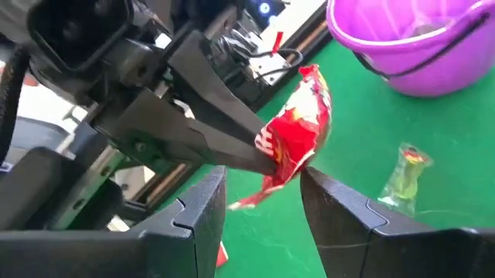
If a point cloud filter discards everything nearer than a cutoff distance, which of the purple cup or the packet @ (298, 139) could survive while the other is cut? the purple cup
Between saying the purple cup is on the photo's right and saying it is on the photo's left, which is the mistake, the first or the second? the second
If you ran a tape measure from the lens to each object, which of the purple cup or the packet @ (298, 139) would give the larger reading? the purple cup
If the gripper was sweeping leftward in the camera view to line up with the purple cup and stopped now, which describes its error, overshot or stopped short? overshot
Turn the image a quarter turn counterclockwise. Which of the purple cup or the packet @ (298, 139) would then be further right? the packet
